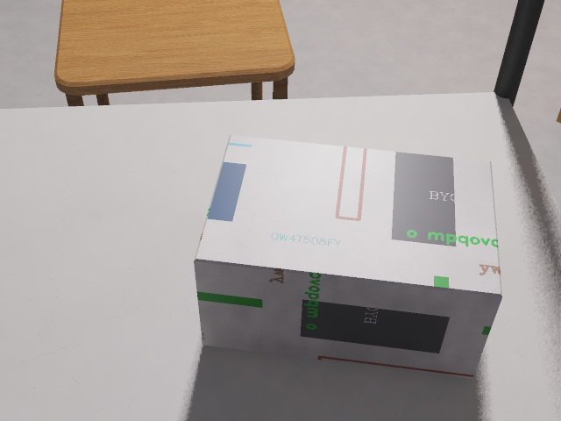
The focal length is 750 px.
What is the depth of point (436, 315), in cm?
30.0
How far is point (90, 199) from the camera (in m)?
0.403
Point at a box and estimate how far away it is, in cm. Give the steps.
Position in the image: (350, 256)
Edge pixels: (200, 235), (500, 272)
Size in pixels = √((500 - 200)² + (272 - 235)²) = 302 px
Real size ≈ 11.9 cm
Depth = focal length · real size / size in pixels = 750 · 11.9 / 302 = 29.6 cm
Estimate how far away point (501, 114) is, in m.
0.458
